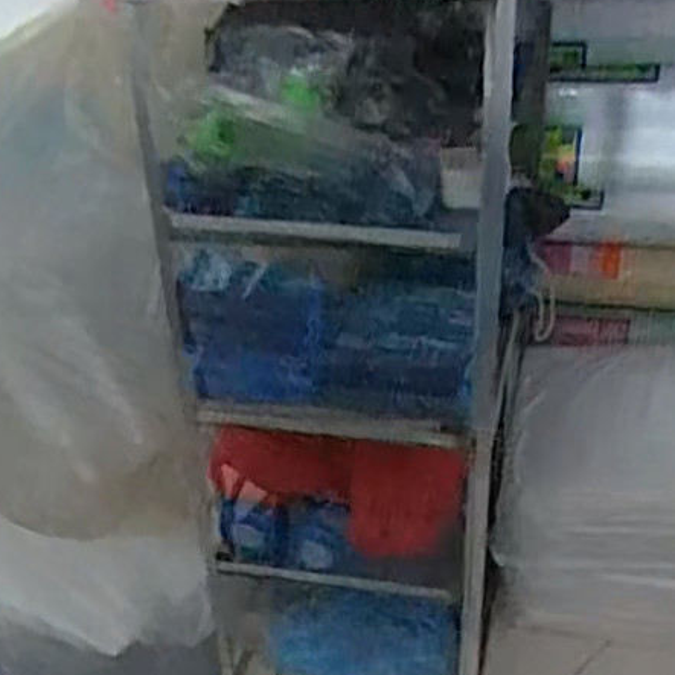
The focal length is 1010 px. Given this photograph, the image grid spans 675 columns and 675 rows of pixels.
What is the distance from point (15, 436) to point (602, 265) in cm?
68.0

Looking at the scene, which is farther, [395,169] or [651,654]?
[651,654]

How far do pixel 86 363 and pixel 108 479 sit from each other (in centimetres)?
9.9

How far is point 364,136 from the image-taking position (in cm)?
68.1

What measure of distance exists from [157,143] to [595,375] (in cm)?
68.4

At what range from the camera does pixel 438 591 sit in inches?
32.69

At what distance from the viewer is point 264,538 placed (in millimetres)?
831

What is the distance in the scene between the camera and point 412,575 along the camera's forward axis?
0.83m

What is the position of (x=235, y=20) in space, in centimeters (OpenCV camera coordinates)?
(-6.7, -20.5, 68.8)

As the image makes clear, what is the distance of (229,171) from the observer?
685 millimetres

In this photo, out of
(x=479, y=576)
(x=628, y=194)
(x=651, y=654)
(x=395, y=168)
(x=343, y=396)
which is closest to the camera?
(x=395, y=168)

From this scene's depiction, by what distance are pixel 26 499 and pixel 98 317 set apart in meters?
0.17

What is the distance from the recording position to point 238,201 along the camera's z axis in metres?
0.69

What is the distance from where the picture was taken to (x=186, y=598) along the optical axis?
0.90 m

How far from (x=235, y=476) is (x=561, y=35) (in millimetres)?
560

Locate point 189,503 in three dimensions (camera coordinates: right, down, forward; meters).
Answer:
(-0.129, 0.144, 0.864)

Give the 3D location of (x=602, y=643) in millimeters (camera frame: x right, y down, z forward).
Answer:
(251, 290, 938)

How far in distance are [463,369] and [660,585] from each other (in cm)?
36.0

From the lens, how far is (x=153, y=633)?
906mm

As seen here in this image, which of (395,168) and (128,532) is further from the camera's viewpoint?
(128,532)

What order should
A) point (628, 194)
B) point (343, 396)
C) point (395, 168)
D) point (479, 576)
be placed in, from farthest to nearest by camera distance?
point (628, 194) → point (479, 576) → point (343, 396) → point (395, 168)

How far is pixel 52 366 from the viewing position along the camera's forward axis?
82.1 centimetres
